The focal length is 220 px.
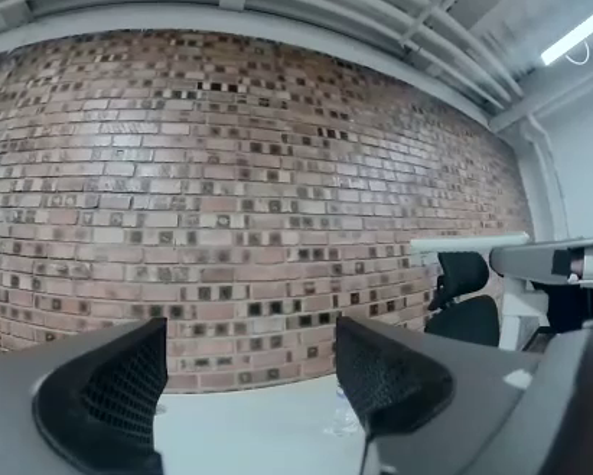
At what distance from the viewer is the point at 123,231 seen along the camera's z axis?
0.549 metres

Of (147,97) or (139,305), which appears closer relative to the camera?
(139,305)

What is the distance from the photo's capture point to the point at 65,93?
0.460 m

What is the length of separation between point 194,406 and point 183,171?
754 millimetres

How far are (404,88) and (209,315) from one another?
172.0 centimetres

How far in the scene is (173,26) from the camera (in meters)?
0.677

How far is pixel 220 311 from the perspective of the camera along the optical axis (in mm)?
648

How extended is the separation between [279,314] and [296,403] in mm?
288

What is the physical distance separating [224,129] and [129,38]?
748 mm

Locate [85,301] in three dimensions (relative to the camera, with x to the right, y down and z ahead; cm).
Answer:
(-63.7, 21.9, 47.3)

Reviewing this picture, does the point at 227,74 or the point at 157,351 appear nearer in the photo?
the point at 157,351

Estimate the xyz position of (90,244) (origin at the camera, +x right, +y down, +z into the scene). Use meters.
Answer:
(-0.641, 0.038, 0.497)

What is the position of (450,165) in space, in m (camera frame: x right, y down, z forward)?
(1.034, -0.445, 1.286)

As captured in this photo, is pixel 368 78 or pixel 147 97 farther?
pixel 368 78

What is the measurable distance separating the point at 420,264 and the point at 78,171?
1483 mm

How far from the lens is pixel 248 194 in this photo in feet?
2.405

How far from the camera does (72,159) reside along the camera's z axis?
0.482 meters

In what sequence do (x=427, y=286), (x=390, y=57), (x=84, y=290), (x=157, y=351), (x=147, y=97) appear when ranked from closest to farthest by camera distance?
(x=157, y=351) < (x=84, y=290) < (x=147, y=97) < (x=427, y=286) < (x=390, y=57)

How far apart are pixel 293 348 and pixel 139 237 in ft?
2.096

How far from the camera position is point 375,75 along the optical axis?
3.769ft

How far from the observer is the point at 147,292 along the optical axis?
563mm

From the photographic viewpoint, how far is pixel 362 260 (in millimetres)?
886

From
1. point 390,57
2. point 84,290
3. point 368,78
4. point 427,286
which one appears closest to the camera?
point 84,290
